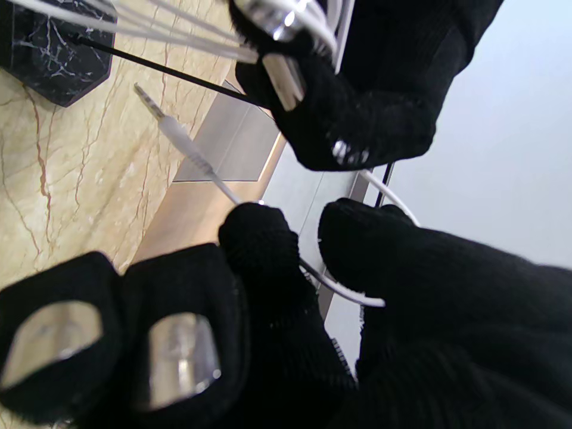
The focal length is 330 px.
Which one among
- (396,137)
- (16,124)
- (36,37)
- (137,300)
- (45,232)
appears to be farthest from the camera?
(45,232)

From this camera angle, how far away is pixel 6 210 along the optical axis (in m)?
0.251

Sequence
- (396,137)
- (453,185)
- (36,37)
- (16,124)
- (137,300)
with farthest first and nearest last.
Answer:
(453,185) > (16,124) > (36,37) > (396,137) > (137,300)

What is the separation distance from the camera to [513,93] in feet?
2.325

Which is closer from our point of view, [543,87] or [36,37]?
[36,37]

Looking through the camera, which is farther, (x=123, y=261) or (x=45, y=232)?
(x=123, y=261)

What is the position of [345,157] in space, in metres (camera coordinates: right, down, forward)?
(0.015, -0.015, 0.083)

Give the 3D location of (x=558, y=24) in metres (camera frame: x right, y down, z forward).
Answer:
(0.679, -0.473, 0.767)

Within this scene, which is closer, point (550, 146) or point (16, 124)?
point (16, 124)

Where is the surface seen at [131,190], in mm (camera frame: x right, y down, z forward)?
(-190, -29, 409)

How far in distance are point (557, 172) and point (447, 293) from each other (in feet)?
2.683

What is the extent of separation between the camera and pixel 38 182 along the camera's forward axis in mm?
269

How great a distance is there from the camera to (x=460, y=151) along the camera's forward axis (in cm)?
66.5

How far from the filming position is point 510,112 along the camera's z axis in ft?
2.281

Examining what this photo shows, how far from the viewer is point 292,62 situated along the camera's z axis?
0.246 ft

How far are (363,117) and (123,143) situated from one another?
1.117 ft

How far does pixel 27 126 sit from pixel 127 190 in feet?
0.537

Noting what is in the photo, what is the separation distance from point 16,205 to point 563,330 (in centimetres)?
32.8

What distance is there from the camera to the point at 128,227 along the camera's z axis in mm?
438

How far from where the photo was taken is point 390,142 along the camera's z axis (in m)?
0.089

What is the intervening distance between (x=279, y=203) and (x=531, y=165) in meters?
0.545

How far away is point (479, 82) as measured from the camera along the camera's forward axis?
712mm
